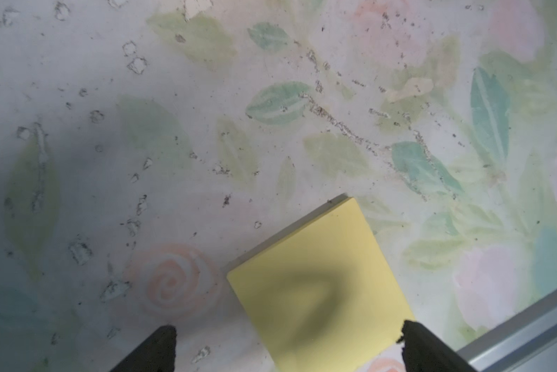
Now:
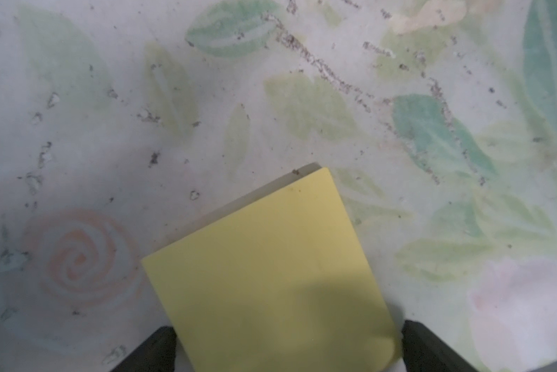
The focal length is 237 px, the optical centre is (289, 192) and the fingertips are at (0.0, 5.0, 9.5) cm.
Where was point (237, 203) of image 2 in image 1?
[289, 228]
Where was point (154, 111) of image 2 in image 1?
[225, 166]
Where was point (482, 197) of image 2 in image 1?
[455, 207]
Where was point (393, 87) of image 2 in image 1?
[391, 138]
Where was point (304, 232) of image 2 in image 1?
[341, 244]
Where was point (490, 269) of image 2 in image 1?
[465, 257]
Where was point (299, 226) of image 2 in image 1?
[337, 240]
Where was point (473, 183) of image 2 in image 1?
[448, 199]
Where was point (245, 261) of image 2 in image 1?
[302, 269]
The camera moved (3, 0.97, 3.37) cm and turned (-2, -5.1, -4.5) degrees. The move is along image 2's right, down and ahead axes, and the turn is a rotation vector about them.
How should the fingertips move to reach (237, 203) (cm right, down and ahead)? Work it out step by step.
In image 1: (289, 228)
Lens distortion: small
With the camera's turn undone = (289, 228) rotated by (2, 5.1, 4.5) degrees = (308, 220)
Disparity in x = 308 − 237 = 71 px
Pixels from centre = 308 − 289 = 19 px
Depth = (focal length × move right − pixels from centre × move ahead) / disparity = (237 × 3 − 19 × 3.37) / 71 = (711 − 64.03) / 71 = 646.97 / 71 = 9.1 cm
Right of the camera = (x − centre x) × depth / focal length = (237 − 289) × 9.1 / 237 = -2.0 cm
Down from the camera = (y − centre y) × depth / focal length = (203 − 192) × 9.1 / 237 = 0.4 cm
From the fingertips = (right, down, depth) − fingertips = (-2.0, 0.4, 9.1) − (0.0, 5.0, 9.5) = (-2.0, -4.6, -0.4) cm
Would closing now pinch that exact spot? no
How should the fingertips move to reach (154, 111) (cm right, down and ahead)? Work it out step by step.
In image 1: (225, 166)
Lens distortion: small
With the camera's turn undone = (225, 166) rotated by (2, 5.1, 4.5) degrees = (249, 154)
Disparity in x = 249 − 154 = 95 px
Pixels from centre = 249 − 289 = -40 px
Depth = (focal length × move right − pixels from centre × move ahead) / disparity = (237 × 3 − (-40) × 3.37) / 95 = (711 − (-134.8)) / 95 = 845.8 / 95 = 8.9 cm
Right of the camera = (x − centre x) × depth / focal length = (154 − 289) × 8.9 / 237 = -5.1 cm
Down from the camera = (y − centre y) × depth / focal length = (111 − 192) × 8.9 / 237 = -3.0 cm
From the fingertips = (right, down, depth) − fingertips = (-5.1, -3.0, 8.9) − (0.0, 5.0, 9.5) = (-5.1, -8.0, -0.6) cm
Would closing now pinch that exact spot? no
